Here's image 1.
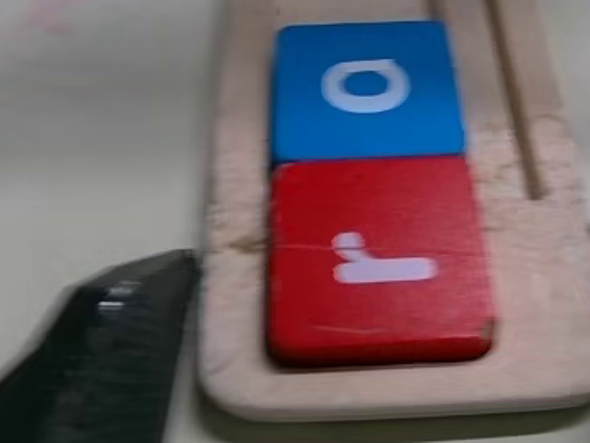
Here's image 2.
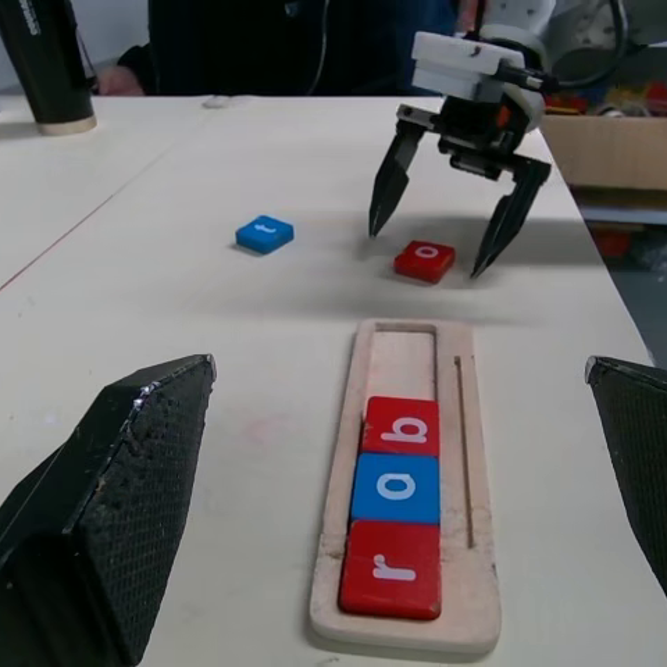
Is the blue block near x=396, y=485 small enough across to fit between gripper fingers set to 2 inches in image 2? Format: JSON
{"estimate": true}

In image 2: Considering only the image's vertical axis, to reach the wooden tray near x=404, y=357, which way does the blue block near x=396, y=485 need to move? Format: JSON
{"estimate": "up"}

